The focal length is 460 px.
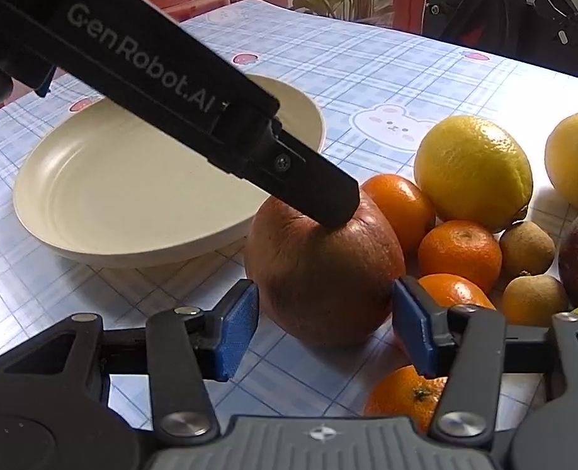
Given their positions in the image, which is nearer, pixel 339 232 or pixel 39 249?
pixel 339 232

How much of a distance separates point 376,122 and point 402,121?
0.061 ft

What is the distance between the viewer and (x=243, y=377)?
0.19 metres

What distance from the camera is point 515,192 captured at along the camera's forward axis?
197 millimetres

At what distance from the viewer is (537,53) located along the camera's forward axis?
0.86 m

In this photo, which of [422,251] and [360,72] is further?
[360,72]

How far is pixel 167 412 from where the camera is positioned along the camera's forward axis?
0.228 ft

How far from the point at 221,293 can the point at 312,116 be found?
127 millimetres

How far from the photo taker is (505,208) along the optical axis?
19.9cm

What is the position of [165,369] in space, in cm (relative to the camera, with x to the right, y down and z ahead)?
(-2.2, 2.5, 8.2)

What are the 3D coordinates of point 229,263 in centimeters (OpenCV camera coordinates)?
(-2.9, 1.4, 23.3)

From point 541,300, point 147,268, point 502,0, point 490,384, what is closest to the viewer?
point 490,384

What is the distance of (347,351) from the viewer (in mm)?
192

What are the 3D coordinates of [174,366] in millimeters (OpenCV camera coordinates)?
(-21, 24, 83)

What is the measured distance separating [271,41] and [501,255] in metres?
0.37

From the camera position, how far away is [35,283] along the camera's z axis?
234 mm

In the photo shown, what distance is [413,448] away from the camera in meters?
0.06

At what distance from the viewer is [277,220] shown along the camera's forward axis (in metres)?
0.15

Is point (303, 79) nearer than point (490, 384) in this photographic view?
No

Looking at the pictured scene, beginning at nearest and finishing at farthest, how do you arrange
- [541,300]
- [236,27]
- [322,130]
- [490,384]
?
[490,384]
[541,300]
[322,130]
[236,27]

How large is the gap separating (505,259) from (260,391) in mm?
120

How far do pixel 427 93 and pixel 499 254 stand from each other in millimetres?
204

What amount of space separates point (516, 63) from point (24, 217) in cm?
43.4
